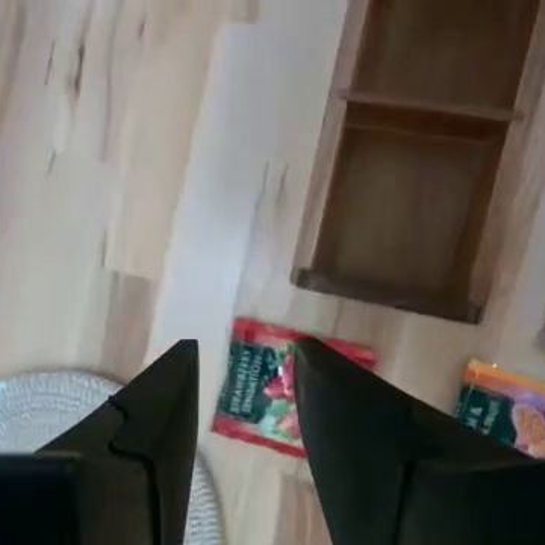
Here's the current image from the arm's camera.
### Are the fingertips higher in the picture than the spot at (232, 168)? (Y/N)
N.

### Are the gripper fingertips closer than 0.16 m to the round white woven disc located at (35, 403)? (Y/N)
N

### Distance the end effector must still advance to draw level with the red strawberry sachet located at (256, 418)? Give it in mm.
Roughly 126 mm ahead of the tips.

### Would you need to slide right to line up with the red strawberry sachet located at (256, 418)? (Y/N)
Y

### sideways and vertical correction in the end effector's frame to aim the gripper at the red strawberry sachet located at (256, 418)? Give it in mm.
It's 18 mm right and 106 mm down.

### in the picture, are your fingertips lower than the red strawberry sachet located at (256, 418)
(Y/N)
N.

